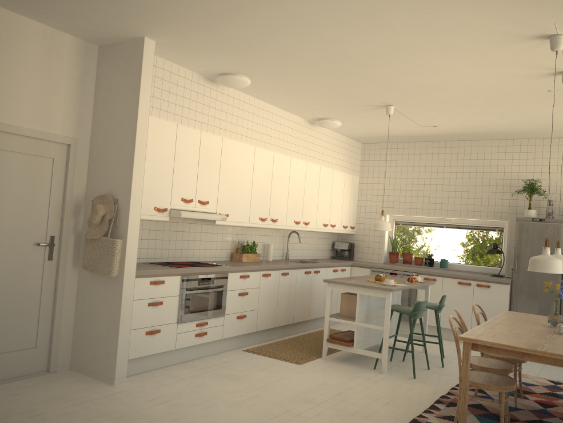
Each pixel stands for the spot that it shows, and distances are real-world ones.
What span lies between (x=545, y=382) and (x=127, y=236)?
14.4 feet

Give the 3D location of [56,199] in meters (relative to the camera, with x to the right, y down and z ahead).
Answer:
(-1.93, -0.10, 4.35)

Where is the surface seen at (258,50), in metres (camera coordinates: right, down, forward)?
(-0.20, -1.39, 4.37)

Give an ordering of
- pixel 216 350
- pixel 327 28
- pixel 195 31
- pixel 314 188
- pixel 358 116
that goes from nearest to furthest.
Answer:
pixel 327 28
pixel 195 31
pixel 216 350
pixel 358 116
pixel 314 188

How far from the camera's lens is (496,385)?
351cm

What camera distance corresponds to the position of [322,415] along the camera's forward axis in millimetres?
3847

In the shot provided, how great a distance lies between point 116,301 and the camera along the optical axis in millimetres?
4222

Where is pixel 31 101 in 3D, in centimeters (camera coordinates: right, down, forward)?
(-202, -88, 410)

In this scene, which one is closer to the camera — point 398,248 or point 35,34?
point 35,34

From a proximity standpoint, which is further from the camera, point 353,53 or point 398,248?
point 398,248

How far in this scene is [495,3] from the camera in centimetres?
317

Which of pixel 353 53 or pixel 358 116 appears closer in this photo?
pixel 353 53

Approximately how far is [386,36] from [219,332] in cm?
332

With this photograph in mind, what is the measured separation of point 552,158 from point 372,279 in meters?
3.31

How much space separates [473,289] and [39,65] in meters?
5.78

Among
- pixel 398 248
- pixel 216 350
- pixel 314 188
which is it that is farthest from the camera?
pixel 398 248

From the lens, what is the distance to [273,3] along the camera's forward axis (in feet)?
11.3

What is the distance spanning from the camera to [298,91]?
5.60 metres

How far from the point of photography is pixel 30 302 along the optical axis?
422 cm

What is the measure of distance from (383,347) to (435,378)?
0.59m

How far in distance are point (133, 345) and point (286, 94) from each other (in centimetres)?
313

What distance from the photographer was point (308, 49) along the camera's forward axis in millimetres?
4255

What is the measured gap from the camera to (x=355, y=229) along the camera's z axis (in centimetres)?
848
